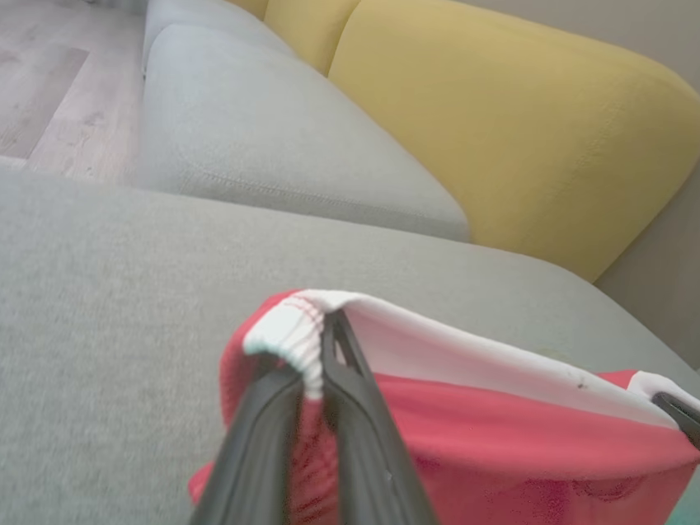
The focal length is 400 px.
Do you think the point at 382,368 or the point at 43,307 is closer to the camera?
A) the point at 43,307
B) the point at 382,368
B
What's the distance to the point at 277,445 from the camera position?
A) 98 millimetres
B) 63 millimetres
C) 41 millimetres
B
Distance from camera: which is greater, the point at 272,276 or the point at 131,311?
A) the point at 131,311
B) the point at 272,276
B
Measure the point at 382,368 to the point at 272,276, straight line.
A) 394 millimetres
B) 197 millimetres
B
The point at 407,65 or the point at 71,502: which one is farther away from the camera?
A) the point at 407,65
B) the point at 71,502
A
Distance, the point at 71,502 to the point at 277,445?
A) 136 millimetres
B) 79 millimetres
C) 46 millimetres
D) 27 millimetres
A
